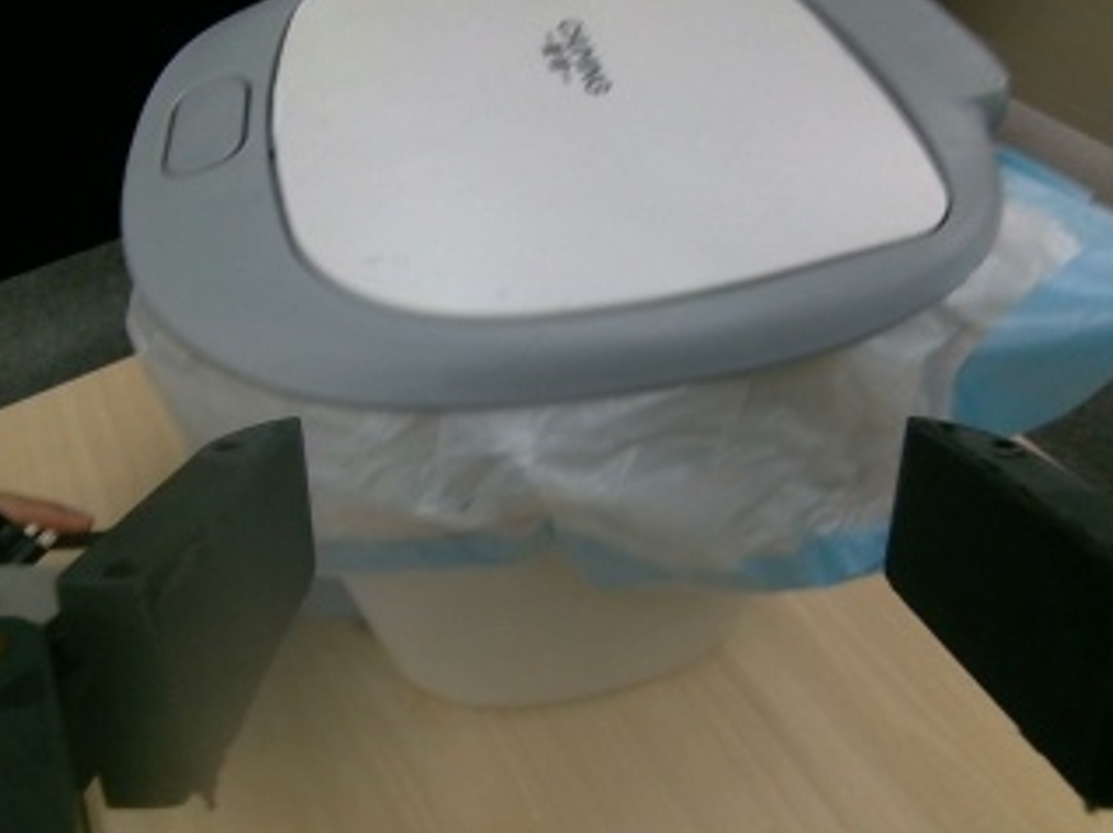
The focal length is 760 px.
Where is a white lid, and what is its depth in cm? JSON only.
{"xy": [512, 187], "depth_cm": 16.4}
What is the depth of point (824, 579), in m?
0.182
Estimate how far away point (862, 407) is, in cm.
16.1
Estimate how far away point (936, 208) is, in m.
0.161
